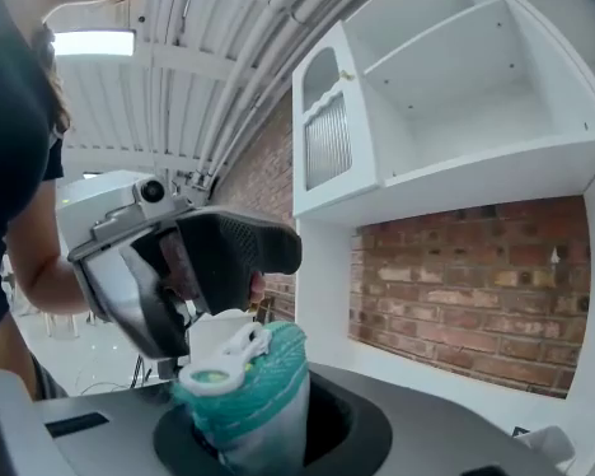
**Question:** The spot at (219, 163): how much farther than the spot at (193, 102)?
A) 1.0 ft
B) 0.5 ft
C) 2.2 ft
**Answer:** C) 2.2 ft

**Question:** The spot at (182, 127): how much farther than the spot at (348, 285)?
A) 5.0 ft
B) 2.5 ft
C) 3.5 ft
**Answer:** A) 5.0 ft

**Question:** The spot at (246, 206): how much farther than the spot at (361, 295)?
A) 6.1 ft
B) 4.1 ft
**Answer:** B) 4.1 ft

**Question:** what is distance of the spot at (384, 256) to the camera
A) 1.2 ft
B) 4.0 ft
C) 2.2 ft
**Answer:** C) 2.2 ft

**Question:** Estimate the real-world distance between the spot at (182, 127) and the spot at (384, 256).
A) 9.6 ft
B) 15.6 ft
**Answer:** A) 9.6 ft

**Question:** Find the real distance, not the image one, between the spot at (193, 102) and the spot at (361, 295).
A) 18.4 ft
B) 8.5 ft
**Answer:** B) 8.5 ft

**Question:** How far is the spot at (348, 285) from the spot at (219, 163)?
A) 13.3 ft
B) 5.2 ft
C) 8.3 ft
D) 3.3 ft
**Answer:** C) 8.3 ft

